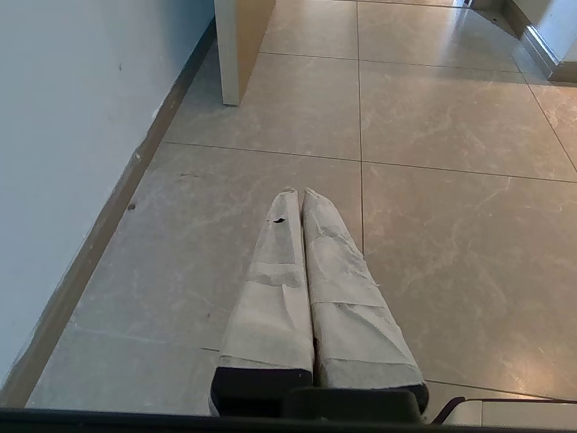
The estimated depth of pixel (x=239, y=127) from the camera is 50.2 inches.
The distance from the camera to pixel (x=25, y=168) is 25.1 inches.
The actual distance between pixel (x=239, y=127) and pixel (x=25, y=168) is close to 28.7 inches.
In this image, the depth of pixel (x=237, y=177) is roughly 43.9 inches.
Pixel (x=493, y=207) has a depth from the camera of 42.7 inches.
The real-world distance between pixel (x=237, y=177) and pixel (x=493, y=207) is approximately 27.7 inches.
Pixel (x=152, y=130) lies at roughly 45.2 inches from the camera.
Of pixel (x=501, y=246) and pixel (x=213, y=118), nearest the camera position is pixel (x=501, y=246).
